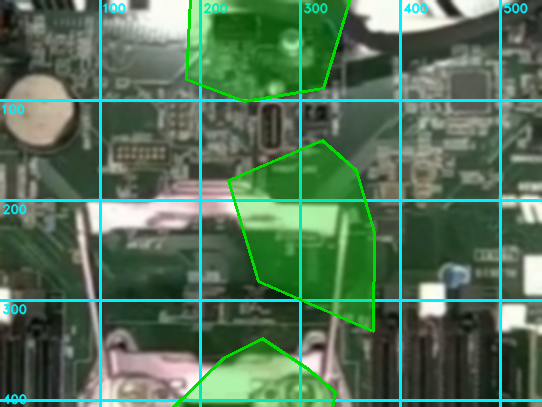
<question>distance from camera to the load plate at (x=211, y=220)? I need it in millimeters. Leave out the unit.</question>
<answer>229</answer>
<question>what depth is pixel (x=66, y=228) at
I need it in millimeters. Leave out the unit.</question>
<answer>226</answer>
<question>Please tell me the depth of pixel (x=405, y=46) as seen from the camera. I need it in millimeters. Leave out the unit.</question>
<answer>222</answer>
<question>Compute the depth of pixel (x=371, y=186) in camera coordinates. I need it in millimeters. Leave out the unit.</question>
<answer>230</answer>
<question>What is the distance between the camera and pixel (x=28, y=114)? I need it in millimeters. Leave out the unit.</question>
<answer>223</answer>
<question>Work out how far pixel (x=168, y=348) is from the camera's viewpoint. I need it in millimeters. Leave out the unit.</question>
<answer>223</answer>
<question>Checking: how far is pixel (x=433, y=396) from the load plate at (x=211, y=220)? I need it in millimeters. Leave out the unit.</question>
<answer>81</answer>
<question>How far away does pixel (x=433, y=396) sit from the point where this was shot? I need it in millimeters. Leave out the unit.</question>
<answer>221</answer>
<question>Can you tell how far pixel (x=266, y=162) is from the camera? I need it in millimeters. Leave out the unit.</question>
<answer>230</answer>
